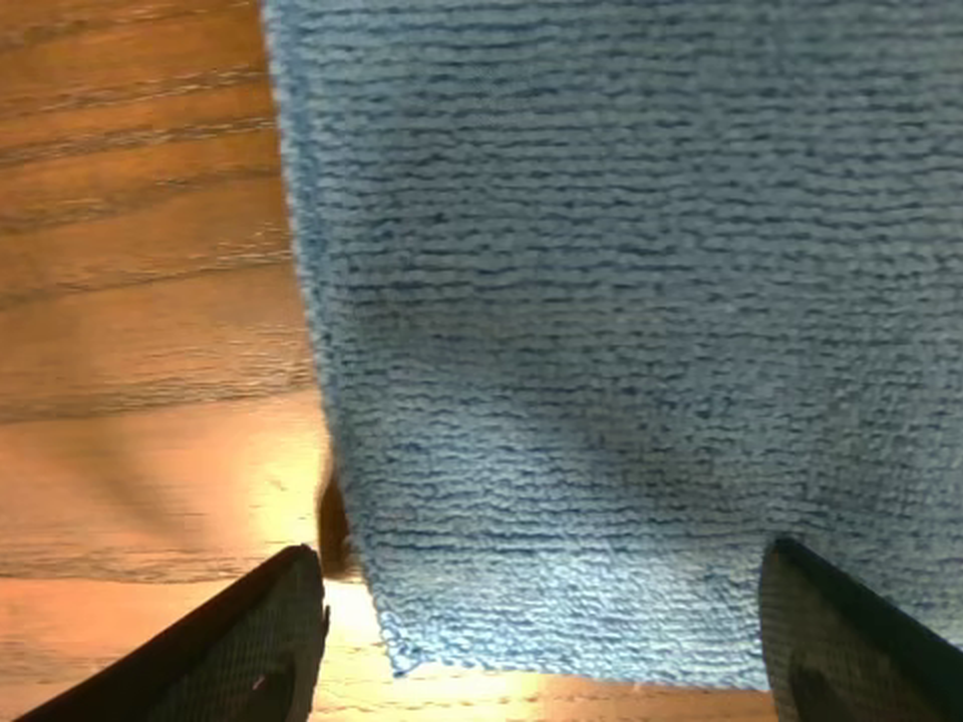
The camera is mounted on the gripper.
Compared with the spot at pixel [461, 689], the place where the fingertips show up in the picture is higher.
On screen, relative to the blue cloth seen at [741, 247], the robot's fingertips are lower.
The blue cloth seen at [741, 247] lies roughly 5.7 centimeters from the fingertips.
